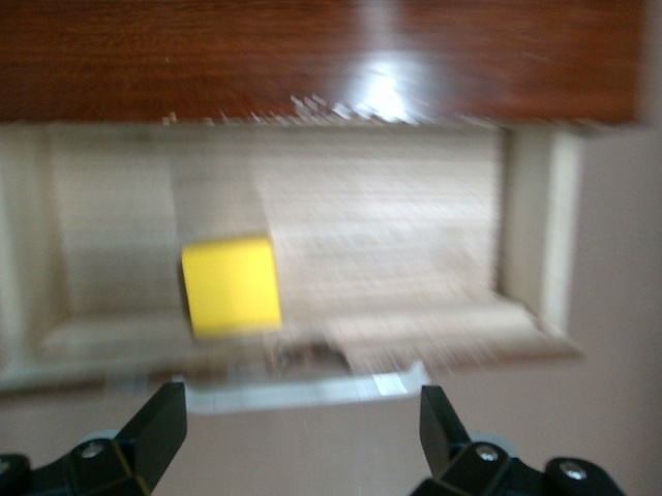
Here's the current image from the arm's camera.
**Camera-to-handle at 311,391 range?**
0.239 m.

